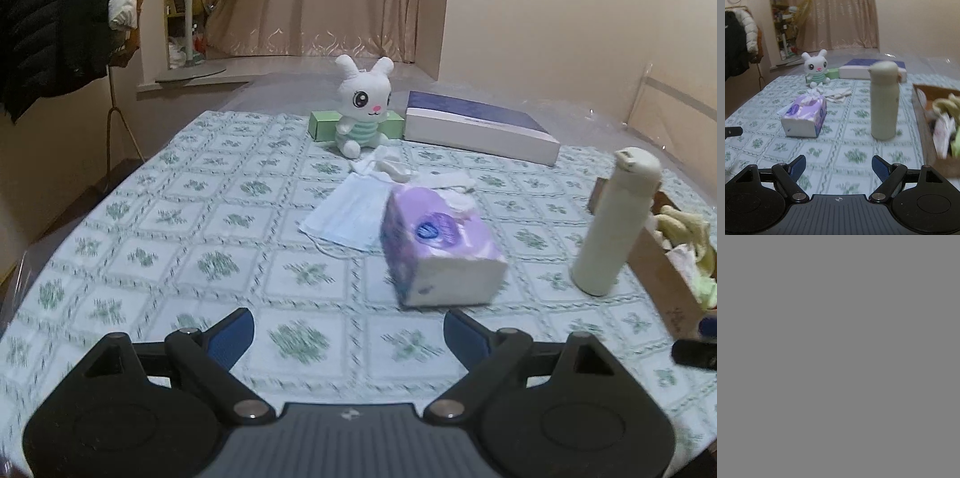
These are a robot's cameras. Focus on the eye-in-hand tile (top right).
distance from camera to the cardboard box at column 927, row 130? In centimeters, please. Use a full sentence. The cardboard box at column 927, row 130 appears at a camera distance of 24.3 cm.
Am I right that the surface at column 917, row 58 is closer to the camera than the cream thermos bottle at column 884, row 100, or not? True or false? False.
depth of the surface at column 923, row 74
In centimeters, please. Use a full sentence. The distance between the lens and the surface at column 923, row 74 is 67.3 cm.
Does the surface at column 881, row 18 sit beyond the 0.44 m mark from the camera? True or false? True.
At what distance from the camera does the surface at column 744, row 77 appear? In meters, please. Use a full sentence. The distance between the lens and the surface at column 744, row 77 is 1.217 m.
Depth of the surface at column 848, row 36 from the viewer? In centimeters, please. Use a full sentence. Seen from the camera, the surface at column 848, row 36 lies at a depth of 186.7 cm.
